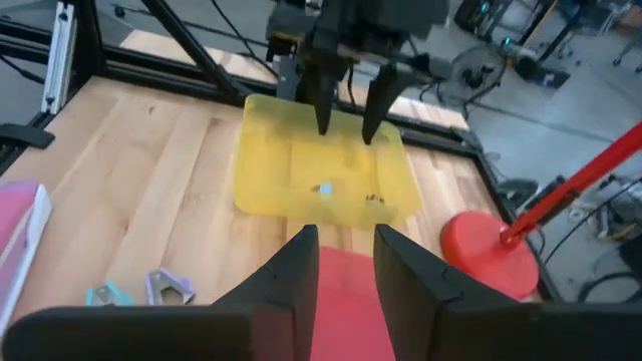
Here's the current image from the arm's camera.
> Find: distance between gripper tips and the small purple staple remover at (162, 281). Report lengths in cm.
29.0 centimeters.
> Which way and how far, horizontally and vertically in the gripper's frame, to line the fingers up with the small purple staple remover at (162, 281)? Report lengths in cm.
17.1 centimeters to the left, then 15.4 centimeters down.
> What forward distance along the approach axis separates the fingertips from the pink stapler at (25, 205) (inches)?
7.2 inches.
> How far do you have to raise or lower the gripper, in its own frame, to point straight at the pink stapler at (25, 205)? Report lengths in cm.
7.2 centimeters down.
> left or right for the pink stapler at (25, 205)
Left.
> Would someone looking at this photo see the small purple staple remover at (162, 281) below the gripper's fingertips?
Yes.
